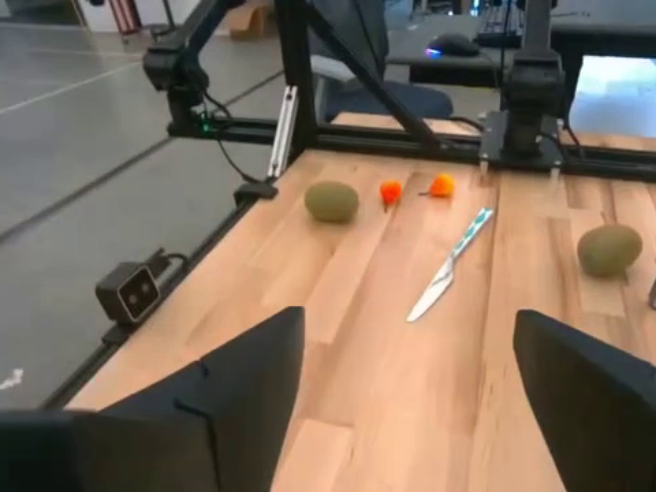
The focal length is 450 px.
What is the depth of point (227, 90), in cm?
367.2
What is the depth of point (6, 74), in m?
4.358
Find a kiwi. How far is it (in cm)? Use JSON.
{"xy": [608, 245], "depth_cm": 46.9}
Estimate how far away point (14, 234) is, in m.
2.084
